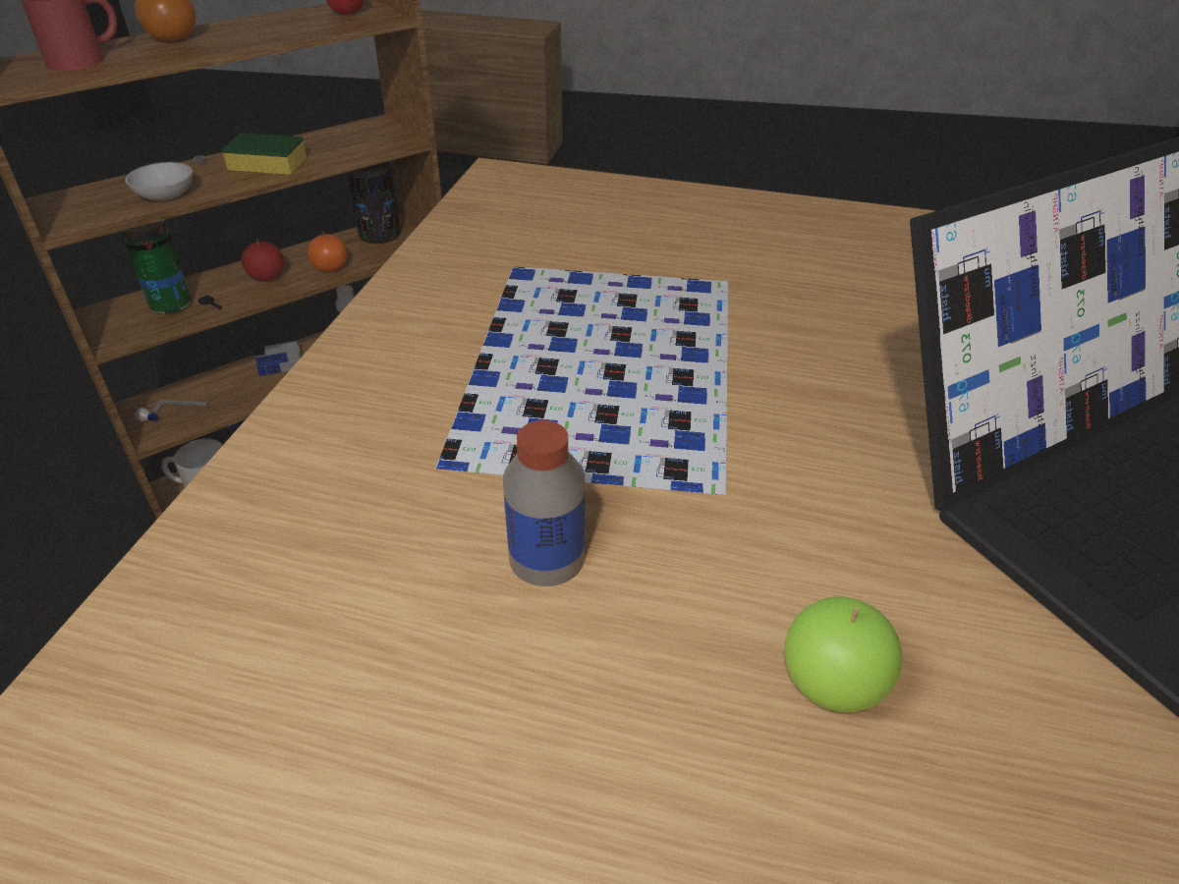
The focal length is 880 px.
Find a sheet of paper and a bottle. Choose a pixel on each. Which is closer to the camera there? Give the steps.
Sheet of paper: pixel (603, 378), depth ≈ 72.5 cm
Bottle: pixel (544, 506), depth ≈ 51.1 cm
Comparison: 51.1 < 72.5
Answer: bottle
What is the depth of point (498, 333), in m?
0.775
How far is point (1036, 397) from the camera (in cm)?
61.4
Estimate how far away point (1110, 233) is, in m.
0.616
